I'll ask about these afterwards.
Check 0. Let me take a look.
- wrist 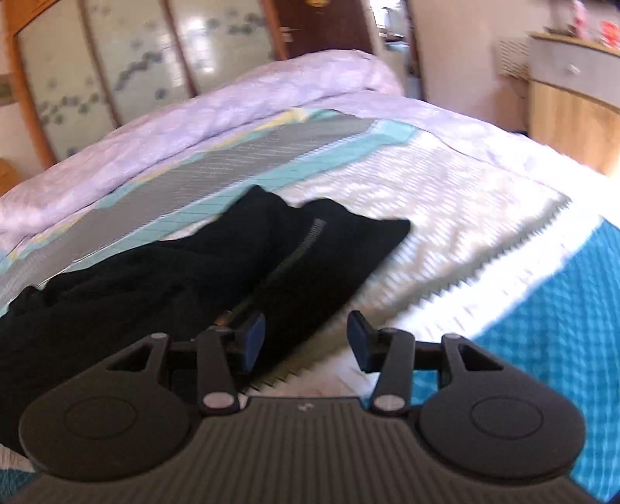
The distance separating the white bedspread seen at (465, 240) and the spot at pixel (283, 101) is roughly 84.2 centimetres.
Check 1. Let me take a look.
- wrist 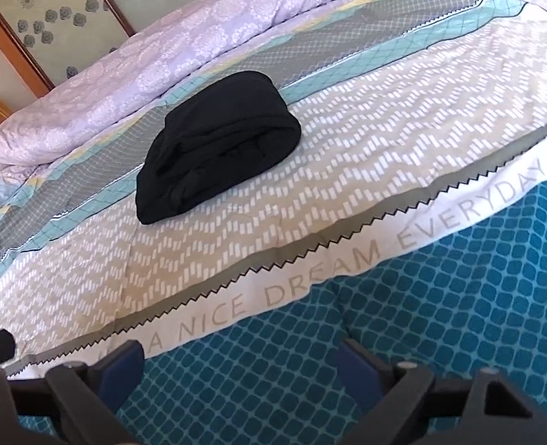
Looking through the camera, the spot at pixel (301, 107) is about 48.7 centimetres away.
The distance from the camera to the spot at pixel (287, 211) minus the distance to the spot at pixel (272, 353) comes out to 10.4 centimetres.
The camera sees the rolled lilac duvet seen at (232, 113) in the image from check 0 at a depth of 90.3 centimetres.
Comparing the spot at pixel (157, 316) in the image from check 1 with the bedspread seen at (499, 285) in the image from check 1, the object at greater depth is the spot at pixel (157, 316) in the image from check 1.
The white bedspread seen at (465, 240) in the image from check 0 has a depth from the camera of 26.7 centimetres.
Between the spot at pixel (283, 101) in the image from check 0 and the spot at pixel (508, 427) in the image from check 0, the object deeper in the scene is the spot at pixel (283, 101) in the image from check 0.
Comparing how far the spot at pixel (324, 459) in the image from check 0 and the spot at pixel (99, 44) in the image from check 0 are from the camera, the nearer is the spot at pixel (324, 459) in the image from check 0.
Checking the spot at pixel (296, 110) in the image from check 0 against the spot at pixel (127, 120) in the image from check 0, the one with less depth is the spot at pixel (296, 110) in the image from check 0.
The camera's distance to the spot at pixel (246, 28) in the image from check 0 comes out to 165.7 centimetres.
